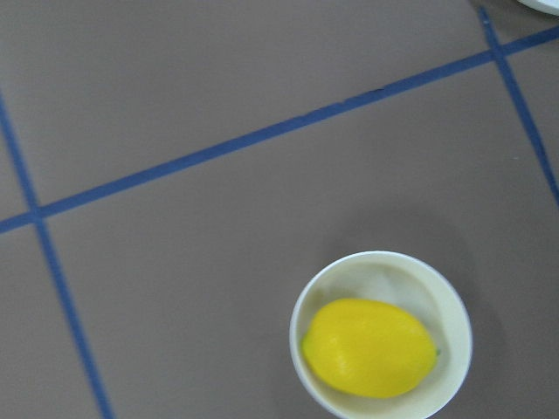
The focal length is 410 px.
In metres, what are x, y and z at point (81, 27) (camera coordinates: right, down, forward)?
(-0.165, -0.153, 0.336)

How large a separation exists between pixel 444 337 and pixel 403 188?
0.119 m

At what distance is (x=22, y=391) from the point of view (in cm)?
31.8

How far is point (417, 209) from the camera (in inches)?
12.73

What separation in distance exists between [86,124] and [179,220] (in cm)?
11.0

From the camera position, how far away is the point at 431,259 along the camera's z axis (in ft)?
1.051

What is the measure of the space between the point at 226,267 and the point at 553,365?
267 millimetres

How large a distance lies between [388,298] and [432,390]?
7.3 cm

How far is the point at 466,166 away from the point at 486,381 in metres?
0.169

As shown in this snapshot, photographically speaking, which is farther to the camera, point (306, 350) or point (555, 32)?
point (555, 32)

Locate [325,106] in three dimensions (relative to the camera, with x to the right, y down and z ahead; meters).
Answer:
(0.037, -0.086, 0.330)

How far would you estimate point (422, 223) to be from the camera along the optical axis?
0.323m

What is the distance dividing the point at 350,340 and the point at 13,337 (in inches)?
10.39

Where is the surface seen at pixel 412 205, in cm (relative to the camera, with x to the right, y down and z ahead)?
(10.6, -0.5, 32.4)

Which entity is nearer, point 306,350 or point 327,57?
point 306,350

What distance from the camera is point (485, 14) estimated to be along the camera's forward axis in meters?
0.333

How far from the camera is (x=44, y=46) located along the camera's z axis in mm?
335

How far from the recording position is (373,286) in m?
0.316

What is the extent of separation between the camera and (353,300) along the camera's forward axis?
310mm

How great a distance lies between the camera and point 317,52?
1.091ft
